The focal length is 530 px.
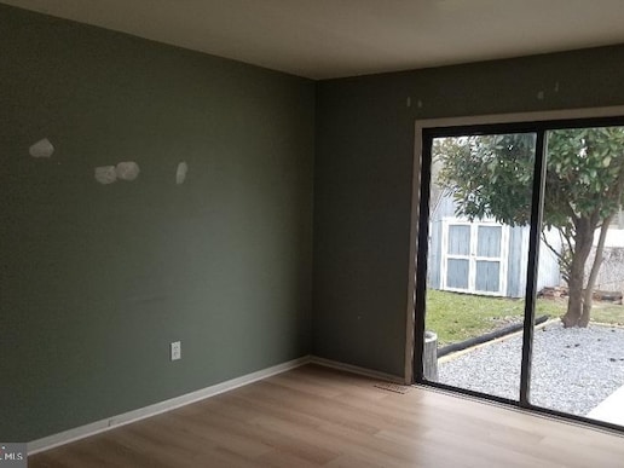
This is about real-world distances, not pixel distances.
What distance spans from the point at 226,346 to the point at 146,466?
1.15m

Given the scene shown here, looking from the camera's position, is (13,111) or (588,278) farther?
(588,278)

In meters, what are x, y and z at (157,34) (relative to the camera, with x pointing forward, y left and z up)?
(3.04, 0.88, 1.14)

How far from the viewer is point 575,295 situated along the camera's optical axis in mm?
3219

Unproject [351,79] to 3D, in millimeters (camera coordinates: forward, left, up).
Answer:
(4025, -304, 1189)

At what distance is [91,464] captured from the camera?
8.86 ft

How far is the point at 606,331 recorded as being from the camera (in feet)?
10.3

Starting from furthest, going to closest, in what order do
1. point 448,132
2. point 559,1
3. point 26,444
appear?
point 448,132 > point 26,444 > point 559,1

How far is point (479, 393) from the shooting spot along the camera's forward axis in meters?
3.60

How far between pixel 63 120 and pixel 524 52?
105 inches

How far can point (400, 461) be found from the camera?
2720 millimetres

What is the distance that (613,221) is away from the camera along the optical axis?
3050mm

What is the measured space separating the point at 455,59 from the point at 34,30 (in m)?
2.43

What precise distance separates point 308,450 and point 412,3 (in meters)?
2.33

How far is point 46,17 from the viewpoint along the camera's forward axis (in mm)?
2732

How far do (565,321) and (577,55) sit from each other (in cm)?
163

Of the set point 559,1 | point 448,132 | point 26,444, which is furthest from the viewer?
point 448,132

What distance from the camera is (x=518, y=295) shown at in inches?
134

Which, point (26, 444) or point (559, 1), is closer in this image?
point (559, 1)

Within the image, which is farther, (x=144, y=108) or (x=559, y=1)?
(x=144, y=108)

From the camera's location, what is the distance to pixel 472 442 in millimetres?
2934

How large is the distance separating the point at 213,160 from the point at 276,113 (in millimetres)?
689

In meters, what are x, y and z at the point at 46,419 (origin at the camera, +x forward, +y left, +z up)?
(2.86, 1.40, -0.98)
